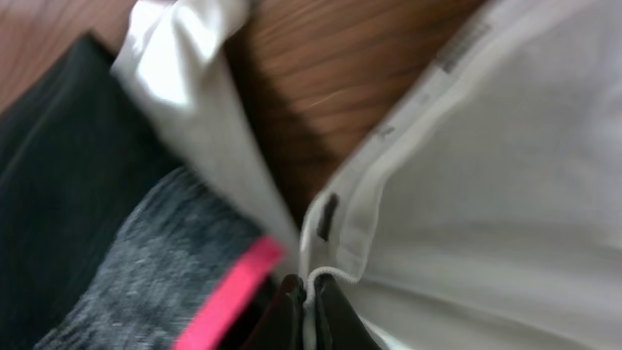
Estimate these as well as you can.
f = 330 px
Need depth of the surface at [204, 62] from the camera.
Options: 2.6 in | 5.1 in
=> 5.1 in
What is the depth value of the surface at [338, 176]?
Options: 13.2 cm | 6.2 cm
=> 13.2 cm
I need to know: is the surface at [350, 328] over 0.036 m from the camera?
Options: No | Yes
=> Yes
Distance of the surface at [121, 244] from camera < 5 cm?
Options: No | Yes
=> No
